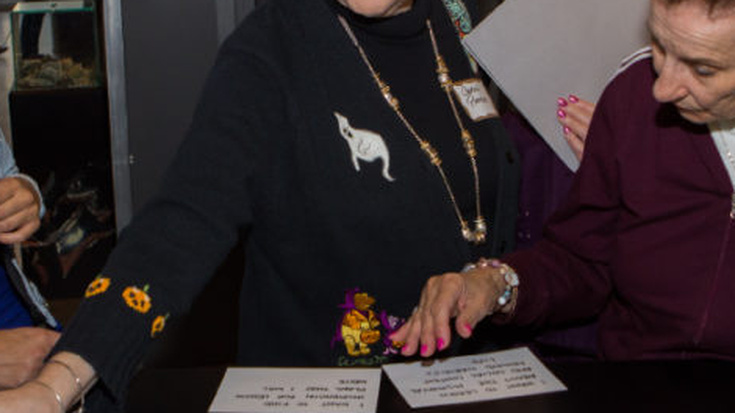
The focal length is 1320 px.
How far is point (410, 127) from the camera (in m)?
1.352
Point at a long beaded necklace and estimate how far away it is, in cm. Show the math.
Pixel: (424, 144)
Edges: (341, 16), (487, 238)
Size in pixels = sqrt((487 - 341)**2 + (238 - 16)**2) = 266 px
Physical size ~ 27.3 cm
Distance = focal length * physical size / size in pixels = 1320 * 27.3 / 266 = 135.5 cm
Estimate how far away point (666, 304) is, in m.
1.269
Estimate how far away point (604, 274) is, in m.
1.342
